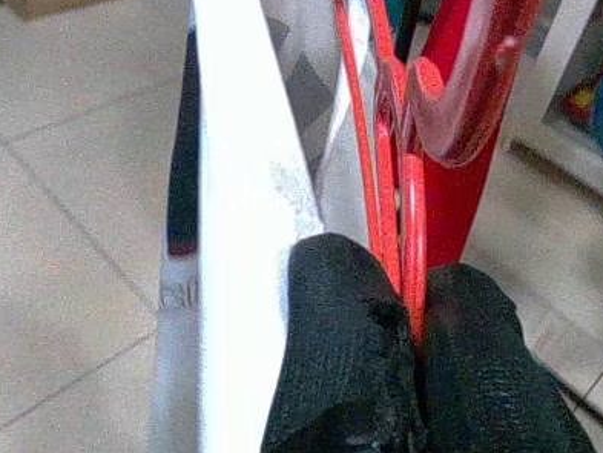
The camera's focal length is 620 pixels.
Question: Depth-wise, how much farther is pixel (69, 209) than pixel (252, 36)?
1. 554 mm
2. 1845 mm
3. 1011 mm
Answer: 3

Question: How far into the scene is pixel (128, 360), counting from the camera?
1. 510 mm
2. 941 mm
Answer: 2

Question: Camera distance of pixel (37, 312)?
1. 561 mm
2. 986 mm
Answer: 2

